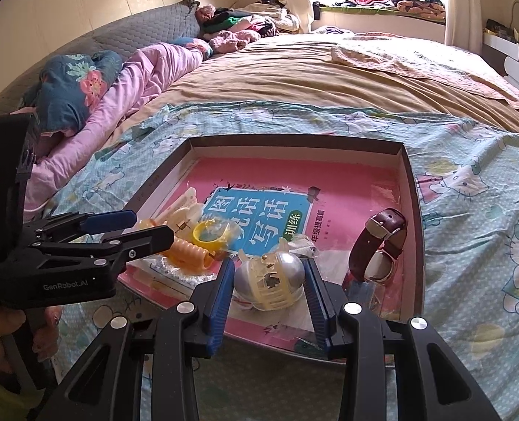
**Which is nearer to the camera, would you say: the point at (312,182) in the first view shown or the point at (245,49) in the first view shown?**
the point at (312,182) in the first view shown

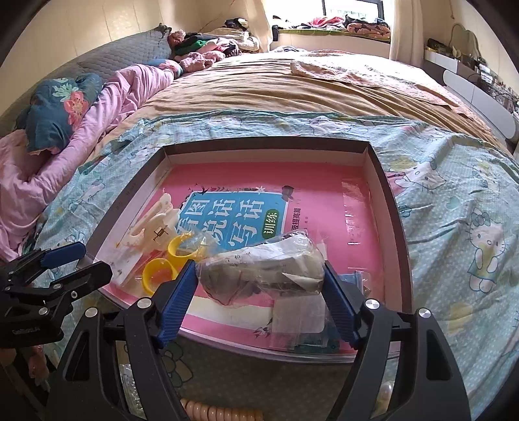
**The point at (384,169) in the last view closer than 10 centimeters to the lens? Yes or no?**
no

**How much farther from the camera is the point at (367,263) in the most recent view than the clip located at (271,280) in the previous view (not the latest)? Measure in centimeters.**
3.3 centimeters

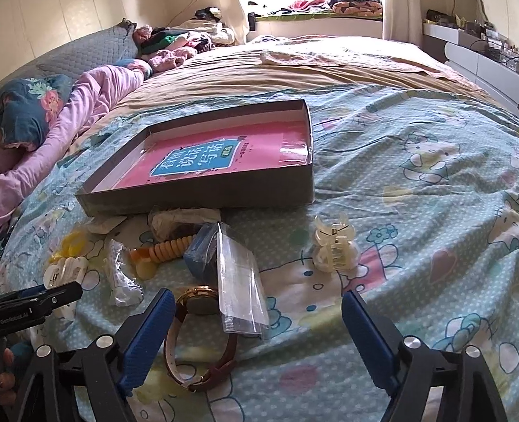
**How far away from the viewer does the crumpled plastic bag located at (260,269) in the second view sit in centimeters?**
10.3 centimeters

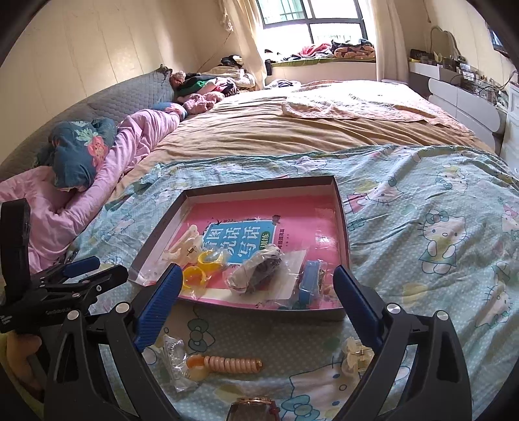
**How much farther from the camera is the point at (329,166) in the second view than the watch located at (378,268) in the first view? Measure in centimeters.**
7.6 centimeters

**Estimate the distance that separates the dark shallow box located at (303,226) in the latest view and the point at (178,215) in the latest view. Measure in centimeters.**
24.3 centimeters

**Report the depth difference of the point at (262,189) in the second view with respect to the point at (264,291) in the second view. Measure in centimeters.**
12.2 centimeters

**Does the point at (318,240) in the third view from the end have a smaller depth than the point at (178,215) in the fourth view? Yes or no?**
yes

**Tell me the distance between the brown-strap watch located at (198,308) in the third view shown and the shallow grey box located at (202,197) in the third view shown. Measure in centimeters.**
10.5 centimeters

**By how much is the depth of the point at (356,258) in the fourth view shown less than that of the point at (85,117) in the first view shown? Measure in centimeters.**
25.9 centimeters

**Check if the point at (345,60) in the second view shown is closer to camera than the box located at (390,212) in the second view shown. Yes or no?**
no

